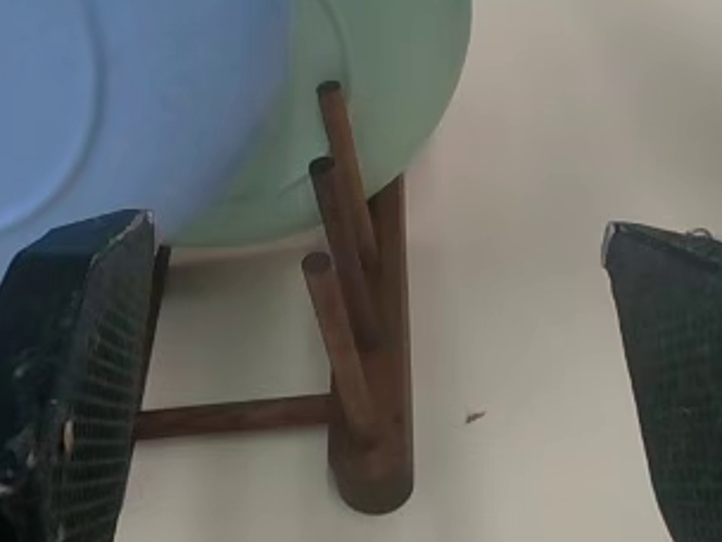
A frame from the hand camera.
<question>Guess how far pixel x=447, y=193 is from the lens. [inches]</question>
<answer>13.9 in</answer>
<question>I'd like to know how much farther pixel x=623, y=279 is than pixel x=3, y=324 from where the camera is. [inches]</question>
<answer>1.3 in</answer>
<question>which of pixel x=290, y=457 and pixel x=8, y=533 does the camera see from farther away</question>
<answer>pixel x=290, y=457</answer>
<question>Tell me the distance from the camera to pixel x=260, y=433. [inches]</question>
<answer>12.1 in</answer>
<question>How far does the camera sit from pixel x=224, y=421, in inches?</question>
<answer>12.2 in</answer>
<question>In three-dimensional space, how far apart are pixel x=290, y=457 and pixel x=623, y=279, in inches?</question>
<answer>8.3 in</answer>
